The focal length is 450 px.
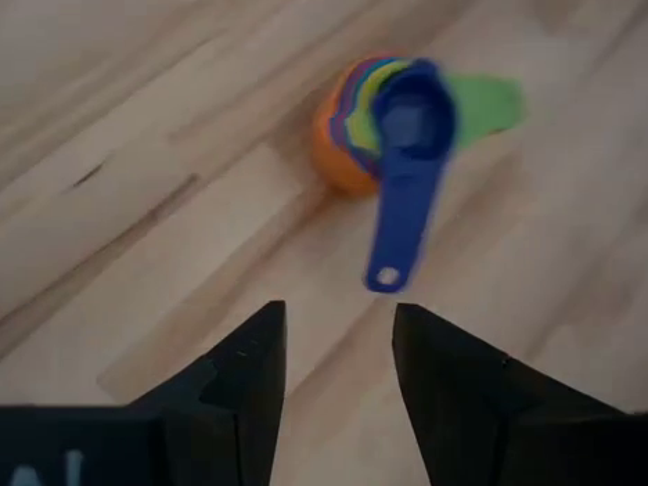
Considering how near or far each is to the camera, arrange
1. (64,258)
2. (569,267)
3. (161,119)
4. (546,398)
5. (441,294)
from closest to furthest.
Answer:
(546,398)
(64,258)
(161,119)
(441,294)
(569,267)

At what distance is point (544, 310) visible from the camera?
0.39 meters

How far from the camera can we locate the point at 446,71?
365mm

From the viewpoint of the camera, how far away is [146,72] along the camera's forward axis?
276mm

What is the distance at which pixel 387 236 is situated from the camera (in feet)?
0.89

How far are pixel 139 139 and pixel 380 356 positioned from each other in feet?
0.72

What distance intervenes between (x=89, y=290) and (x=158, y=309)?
0.134ft

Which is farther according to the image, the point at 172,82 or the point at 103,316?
the point at 172,82

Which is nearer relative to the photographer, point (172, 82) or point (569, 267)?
point (172, 82)

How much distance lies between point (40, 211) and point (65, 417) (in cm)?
25.8

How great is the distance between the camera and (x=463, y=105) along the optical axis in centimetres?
27.5

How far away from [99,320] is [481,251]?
283 millimetres

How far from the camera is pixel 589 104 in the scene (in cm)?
42.6

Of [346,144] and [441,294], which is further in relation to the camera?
[441,294]

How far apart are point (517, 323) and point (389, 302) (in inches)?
4.78

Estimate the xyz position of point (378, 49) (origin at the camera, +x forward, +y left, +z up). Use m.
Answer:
(0.343, -0.041, 0.147)

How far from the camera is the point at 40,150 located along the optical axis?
250 millimetres

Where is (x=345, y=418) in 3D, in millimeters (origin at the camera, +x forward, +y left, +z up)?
(310, -14, -122)

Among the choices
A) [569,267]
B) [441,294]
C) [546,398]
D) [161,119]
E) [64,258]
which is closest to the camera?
[546,398]

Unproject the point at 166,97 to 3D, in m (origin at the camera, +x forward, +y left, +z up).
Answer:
(0.280, 0.100, 0.092)

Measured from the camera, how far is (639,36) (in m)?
0.46

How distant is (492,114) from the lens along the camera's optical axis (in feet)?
0.96

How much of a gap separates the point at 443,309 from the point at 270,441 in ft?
0.93
